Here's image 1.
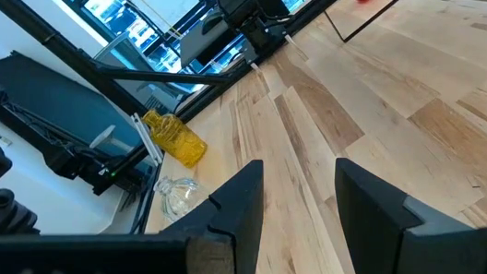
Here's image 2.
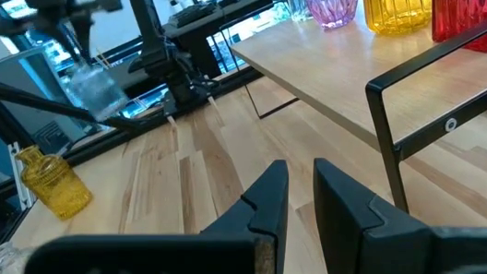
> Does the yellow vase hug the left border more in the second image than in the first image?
Yes
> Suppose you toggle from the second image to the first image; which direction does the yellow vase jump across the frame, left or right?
Right
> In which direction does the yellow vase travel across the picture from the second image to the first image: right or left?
Right
